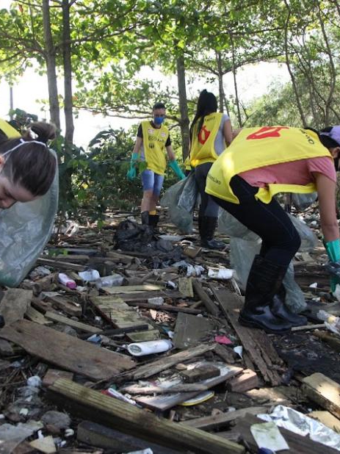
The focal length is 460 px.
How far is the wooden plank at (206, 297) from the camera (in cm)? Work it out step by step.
Edges: (192, 280), (218, 316)
Actual span ≈ 37.5 cm
Span in the image = √((218 − 192)² + (316 − 280)²) = 44 px
Distance from the camera = focal length × actual span ÷ span in the image = 460 × 37.5 ÷ 44 = 392.0 cm
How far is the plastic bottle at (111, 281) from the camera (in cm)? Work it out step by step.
Edges: (96, 282), (124, 279)
Actual span ≈ 25.9 cm
Span in the image = √((124 − 96)² + (282 − 279)²) = 28 px
Distance from the camera = focal length × actual span ÷ span in the image = 460 × 25.9 ÷ 28 = 425.5 cm
